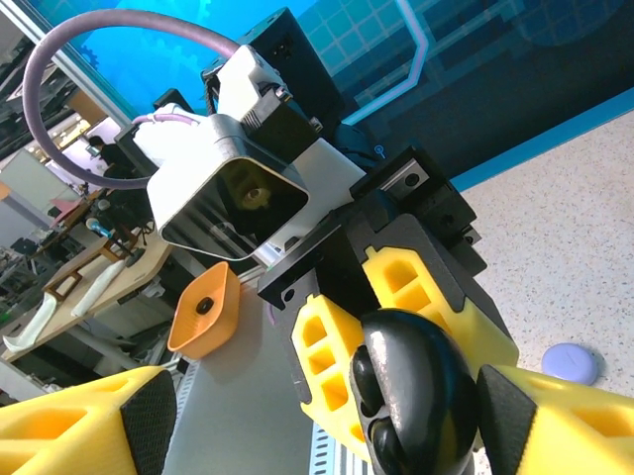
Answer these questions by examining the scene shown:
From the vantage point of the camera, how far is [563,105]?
2.265ft

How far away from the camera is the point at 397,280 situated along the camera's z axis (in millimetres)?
134

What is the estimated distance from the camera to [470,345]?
110 mm

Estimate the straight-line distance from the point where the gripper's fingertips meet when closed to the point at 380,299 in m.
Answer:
0.045

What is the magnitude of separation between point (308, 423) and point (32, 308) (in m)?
2.738

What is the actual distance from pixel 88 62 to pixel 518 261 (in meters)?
0.876

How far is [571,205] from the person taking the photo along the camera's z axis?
0.553 meters

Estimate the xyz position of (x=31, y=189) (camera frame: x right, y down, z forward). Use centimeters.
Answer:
(-183.6, -33.3, 245.2)

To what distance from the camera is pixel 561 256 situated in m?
0.506

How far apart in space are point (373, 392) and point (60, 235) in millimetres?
2981

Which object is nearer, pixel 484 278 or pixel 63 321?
pixel 484 278

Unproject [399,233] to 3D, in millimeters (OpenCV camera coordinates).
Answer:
(28, -3, 135)

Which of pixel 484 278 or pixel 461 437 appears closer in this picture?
pixel 461 437

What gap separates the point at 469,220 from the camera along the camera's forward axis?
16.2 cm

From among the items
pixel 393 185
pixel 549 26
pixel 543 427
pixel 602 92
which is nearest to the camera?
pixel 543 427

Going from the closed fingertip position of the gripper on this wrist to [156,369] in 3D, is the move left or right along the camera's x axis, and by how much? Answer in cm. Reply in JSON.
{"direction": "left", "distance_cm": 3.8}

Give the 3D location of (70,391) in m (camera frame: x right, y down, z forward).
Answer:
(-0.049, 0.030, 0.076)

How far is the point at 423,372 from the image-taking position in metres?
0.088

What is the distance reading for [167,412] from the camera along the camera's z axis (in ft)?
0.295

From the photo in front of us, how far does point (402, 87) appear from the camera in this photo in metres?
0.696

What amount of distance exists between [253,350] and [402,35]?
0.638m

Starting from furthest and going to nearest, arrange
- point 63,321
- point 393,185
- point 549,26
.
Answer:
point 63,321
point 549,26
point 393,185

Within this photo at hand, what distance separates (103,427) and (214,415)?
2.367ft

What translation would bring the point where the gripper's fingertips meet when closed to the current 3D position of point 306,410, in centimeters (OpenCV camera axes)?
(-0.5, 2.4, 4.1)

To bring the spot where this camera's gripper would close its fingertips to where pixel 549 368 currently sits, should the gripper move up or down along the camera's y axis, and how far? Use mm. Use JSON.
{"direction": "down", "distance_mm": 99}

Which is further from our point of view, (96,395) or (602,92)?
(602,92)

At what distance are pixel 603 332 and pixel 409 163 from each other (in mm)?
394
